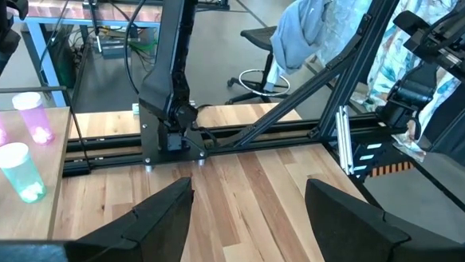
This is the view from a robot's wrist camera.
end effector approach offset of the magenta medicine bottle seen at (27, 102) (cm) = 20
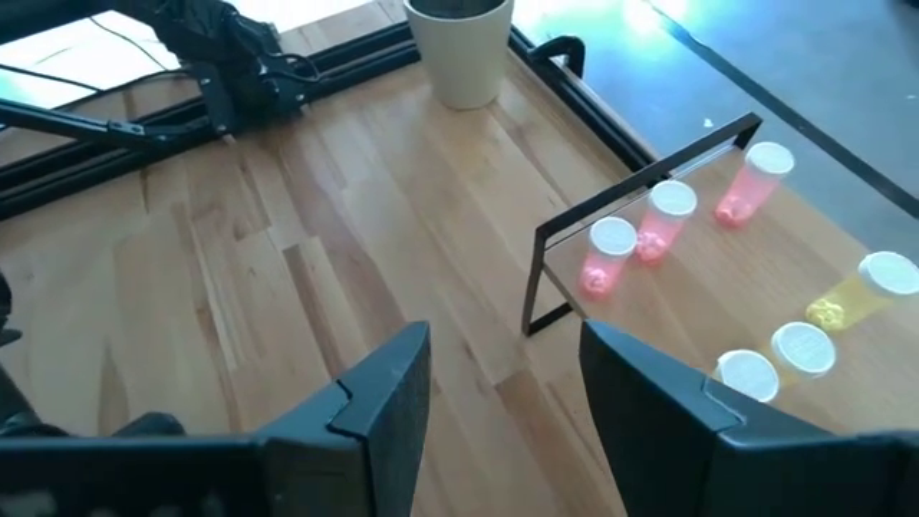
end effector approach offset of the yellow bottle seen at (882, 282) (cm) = 13
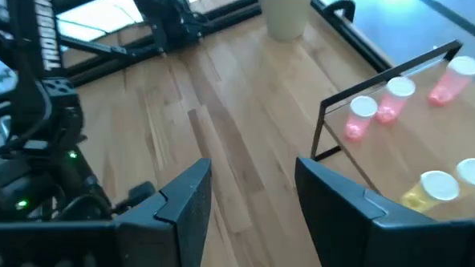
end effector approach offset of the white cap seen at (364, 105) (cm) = 17
